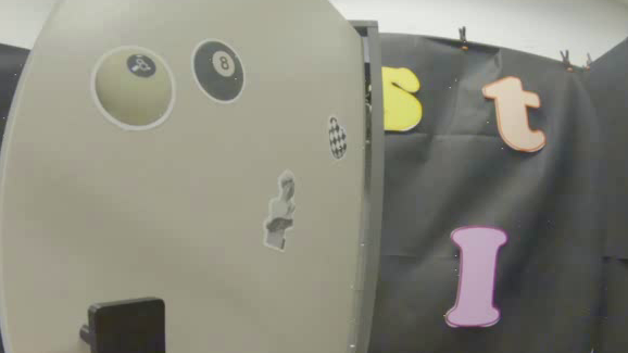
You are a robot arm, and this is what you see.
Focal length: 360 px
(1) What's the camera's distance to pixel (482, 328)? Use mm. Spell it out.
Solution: eight hundred fifteen millimetres
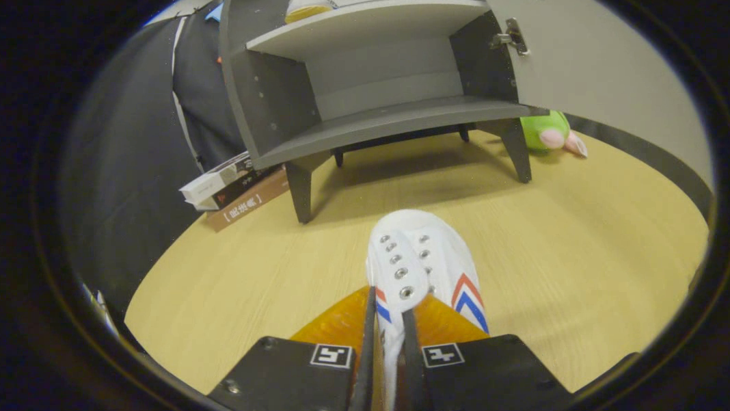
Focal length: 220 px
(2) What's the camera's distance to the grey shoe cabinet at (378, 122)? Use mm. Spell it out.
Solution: two hundred thirty-seven millimetres
